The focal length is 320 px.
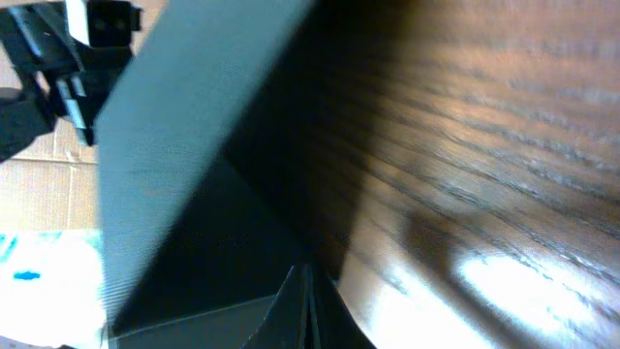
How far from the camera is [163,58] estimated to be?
154 millimetres

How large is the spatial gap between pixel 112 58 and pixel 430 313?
325 mm

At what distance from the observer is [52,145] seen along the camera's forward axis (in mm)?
828

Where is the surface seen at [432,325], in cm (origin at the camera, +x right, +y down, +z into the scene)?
(3.7, 4.5, 9.2)

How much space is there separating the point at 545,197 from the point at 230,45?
0.298 ft

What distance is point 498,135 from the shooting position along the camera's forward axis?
0.249ft

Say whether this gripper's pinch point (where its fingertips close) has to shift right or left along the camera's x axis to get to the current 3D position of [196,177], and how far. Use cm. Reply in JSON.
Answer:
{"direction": "left", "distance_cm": 2.7}

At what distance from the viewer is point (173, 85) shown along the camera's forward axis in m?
0.120

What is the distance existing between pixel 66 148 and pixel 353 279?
39.12 inches

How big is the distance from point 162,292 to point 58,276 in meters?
1.245

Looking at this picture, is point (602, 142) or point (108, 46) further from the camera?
point (108, 46)

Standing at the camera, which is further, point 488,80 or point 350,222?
point 350,222

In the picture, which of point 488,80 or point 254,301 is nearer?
point 488,80

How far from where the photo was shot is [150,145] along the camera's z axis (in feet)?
0.360

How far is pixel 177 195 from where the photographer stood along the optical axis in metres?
0.078

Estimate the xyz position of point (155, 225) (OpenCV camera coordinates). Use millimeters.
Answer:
(-39, 13, 80)

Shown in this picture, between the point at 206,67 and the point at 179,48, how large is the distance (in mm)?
48

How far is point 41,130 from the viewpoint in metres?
0.316

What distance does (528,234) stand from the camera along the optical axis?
0.233 ft

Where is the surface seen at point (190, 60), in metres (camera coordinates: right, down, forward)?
(-0.044, -0.043, 0.118)

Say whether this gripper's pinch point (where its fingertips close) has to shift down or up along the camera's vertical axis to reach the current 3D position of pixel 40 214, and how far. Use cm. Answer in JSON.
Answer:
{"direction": "down", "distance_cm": 8.6}

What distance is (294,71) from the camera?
152 millimetres

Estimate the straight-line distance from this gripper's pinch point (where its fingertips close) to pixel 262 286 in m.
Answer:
0.028

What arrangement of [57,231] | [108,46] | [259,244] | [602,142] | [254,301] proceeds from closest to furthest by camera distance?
[602,142] < [254,301] < [259,244] < [108,46] < [57,231]

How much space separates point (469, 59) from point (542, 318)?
0.210 feet

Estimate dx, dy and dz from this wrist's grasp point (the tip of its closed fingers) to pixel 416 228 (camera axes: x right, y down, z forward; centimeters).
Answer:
(3.4, -1.8, 0.2)

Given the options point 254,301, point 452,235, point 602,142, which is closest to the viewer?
point 602,142
